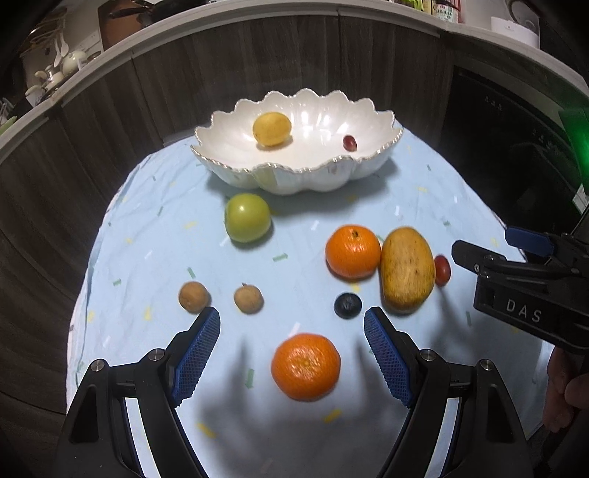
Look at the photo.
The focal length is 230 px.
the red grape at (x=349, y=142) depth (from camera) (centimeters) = 30.0
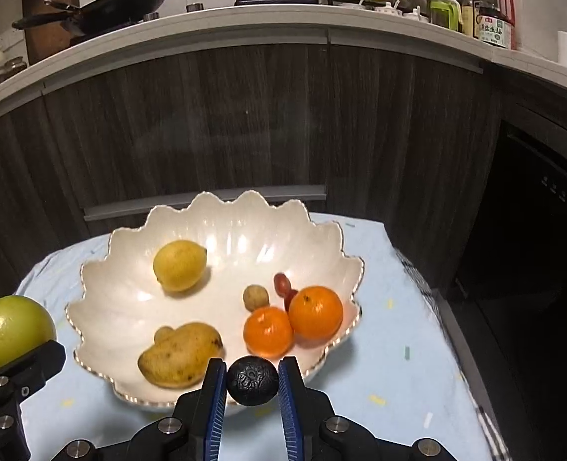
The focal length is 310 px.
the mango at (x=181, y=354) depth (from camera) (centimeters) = 22.4
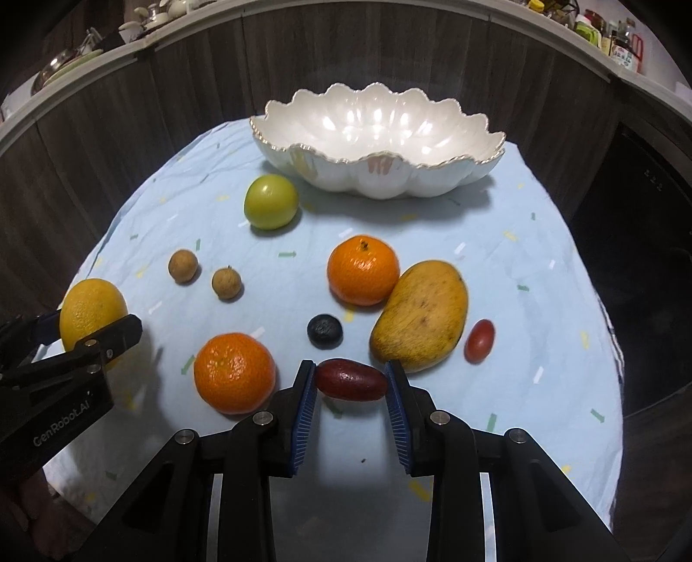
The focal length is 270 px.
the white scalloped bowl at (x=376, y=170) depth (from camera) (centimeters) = 18.4
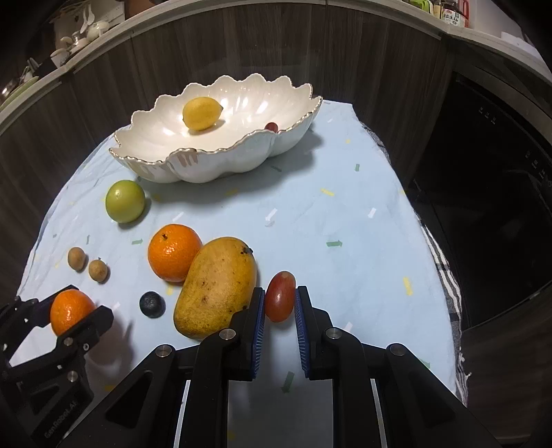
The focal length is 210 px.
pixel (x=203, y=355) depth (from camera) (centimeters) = 6.1
